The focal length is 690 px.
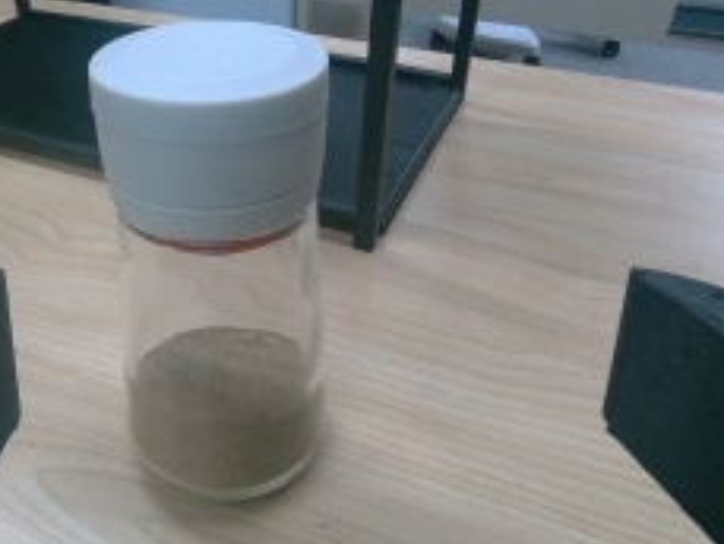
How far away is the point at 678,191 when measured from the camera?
43.5 cm

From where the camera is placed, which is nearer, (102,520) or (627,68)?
(102,520)

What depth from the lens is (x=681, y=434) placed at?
93mm

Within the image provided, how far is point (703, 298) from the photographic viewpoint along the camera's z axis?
0.092 meters

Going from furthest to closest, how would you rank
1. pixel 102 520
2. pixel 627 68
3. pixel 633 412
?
pixel 627 68, pixel 102 520, pixel 633 412

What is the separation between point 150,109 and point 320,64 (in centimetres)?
4.2

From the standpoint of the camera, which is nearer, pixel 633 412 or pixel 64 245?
pixel 633 412

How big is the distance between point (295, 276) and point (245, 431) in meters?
0.052

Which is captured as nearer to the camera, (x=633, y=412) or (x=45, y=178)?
(x=633, y=412)

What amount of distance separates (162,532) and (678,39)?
1585 mm

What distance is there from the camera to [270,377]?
197 millimetres

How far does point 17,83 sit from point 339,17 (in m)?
1.630

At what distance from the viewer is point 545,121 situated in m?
0.501

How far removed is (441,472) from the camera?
25.2 centimetres

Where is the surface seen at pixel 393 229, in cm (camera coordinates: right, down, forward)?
(1.5, -2.3, 37.6)

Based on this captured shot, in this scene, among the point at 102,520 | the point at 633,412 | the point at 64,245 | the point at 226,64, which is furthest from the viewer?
the point at 64,245

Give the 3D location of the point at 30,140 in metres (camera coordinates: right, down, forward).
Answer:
(-0.213, -0.084, 0.412)

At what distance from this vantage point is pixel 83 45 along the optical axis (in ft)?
1.828

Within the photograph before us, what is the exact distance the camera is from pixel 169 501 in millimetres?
228

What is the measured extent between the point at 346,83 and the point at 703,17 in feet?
4.099

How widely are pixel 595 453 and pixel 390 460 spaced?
7.6 centimetres

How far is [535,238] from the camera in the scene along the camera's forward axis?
380 millimetres

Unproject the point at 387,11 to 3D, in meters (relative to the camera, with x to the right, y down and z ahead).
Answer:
(0.009, -0.103, 0.274)
